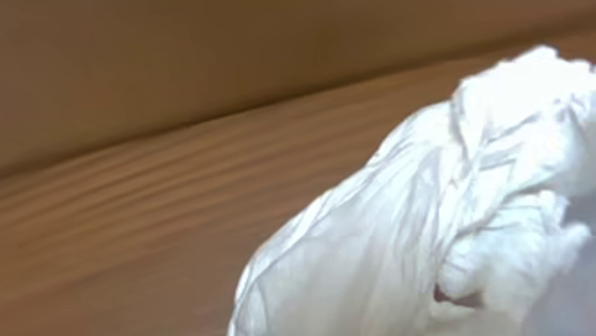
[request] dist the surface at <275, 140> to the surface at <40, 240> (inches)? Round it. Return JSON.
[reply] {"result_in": 6}
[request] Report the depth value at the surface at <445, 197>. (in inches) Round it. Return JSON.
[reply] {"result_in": 4}
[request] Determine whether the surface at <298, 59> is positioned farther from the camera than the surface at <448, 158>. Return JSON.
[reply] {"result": true}
